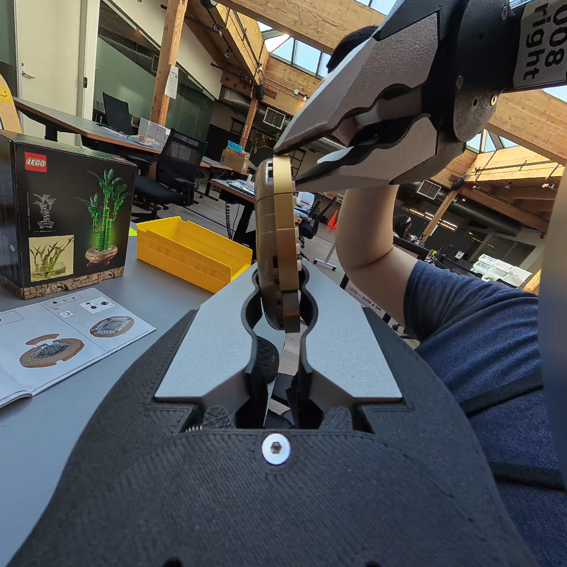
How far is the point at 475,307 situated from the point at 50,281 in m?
0.707

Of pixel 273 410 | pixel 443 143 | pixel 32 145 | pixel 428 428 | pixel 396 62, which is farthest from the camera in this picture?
pixel 273 410

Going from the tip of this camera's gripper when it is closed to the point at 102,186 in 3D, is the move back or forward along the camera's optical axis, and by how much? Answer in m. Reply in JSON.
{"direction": "forward", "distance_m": 0.294}

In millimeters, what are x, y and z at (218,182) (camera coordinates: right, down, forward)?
(-492, -769, 1814)

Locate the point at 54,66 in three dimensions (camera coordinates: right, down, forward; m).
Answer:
(-3.480, -3.296, 3.614)

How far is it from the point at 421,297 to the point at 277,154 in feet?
1.102

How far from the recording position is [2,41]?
3.014 metres

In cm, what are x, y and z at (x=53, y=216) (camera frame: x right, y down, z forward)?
(-38.6, -11.3, 39.9)

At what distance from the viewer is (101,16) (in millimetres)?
3933

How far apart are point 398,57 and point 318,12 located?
4.971 meters

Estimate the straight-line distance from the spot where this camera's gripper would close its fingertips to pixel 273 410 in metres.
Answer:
0.635

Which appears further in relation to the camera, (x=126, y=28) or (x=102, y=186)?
(x=126, y=28)

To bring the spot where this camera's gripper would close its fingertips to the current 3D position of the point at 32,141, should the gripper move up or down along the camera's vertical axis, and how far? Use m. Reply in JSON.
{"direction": "up", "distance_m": 0.195}

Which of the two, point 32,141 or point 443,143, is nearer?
point 443,143

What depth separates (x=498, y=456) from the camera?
20.4cm

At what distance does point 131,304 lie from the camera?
20.34 inches

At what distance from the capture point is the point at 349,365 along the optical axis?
72mm

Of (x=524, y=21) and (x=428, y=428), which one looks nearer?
(x=428, y=428)

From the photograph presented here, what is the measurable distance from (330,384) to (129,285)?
2.068 feet

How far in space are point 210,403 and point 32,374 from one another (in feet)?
1.402

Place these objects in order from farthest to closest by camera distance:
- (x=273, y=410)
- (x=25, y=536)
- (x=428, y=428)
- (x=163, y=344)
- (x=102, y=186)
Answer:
1. (x=273, y=410)
2. (x=102, y=186)
3. (x=25, y=536)
4. (x=163, y=344)
5. (x=428, y=428)

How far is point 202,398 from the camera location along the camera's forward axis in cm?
6.4

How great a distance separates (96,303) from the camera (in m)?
0.480

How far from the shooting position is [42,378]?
326mm

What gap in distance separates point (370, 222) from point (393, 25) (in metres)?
0.234

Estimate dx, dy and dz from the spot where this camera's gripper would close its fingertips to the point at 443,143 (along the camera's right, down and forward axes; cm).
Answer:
(10.3, -7.6, 0.1)

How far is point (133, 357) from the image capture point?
1.352 ft
